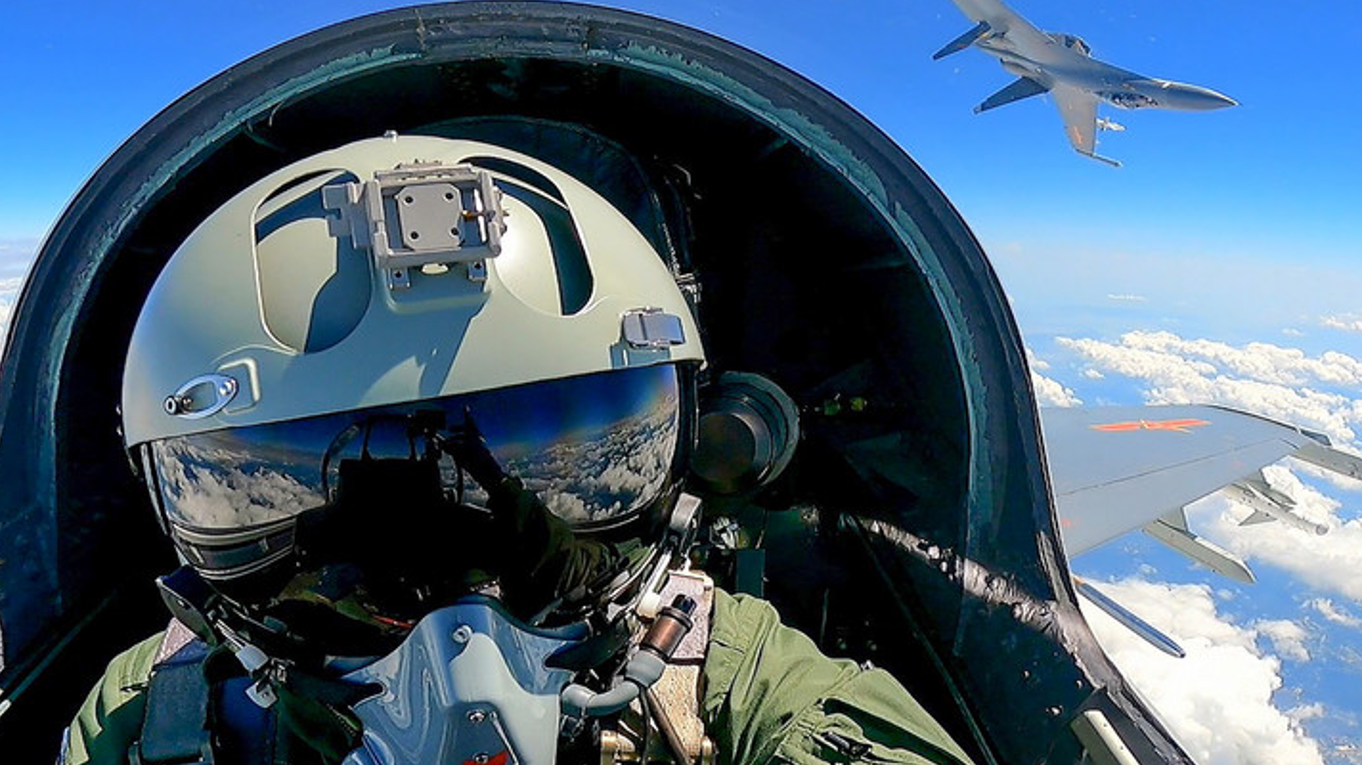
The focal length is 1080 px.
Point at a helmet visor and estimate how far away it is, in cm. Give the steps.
Pixel: (507, 423)
Edges: (153, 492), (681, 419)
Size in pixels = sqrt((681 - 153)^2 + (492 - 419)^2) = 533 px
True size ≈ 24.4 cm
Distance = focal length * true size / size in pixels = 1080 * 24.4 / 533 = 49.4 cm
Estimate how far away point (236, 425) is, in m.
0.477
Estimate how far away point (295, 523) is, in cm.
48.8
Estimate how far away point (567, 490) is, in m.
0.498
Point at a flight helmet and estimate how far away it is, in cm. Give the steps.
Pixel: (412, 387)
Edges: (123, 400), (697, 368)
Size in pixels = sqrt((697 - 123)^2 + (400 - 368)^2) = 575 px
True size ≈ 26.1 cm
Distance = focal length * true size / size in pixels = 1080 * 26.1 / 575 = 49.0 cm
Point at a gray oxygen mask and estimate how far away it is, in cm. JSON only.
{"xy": [463, 727], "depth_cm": 45.5}
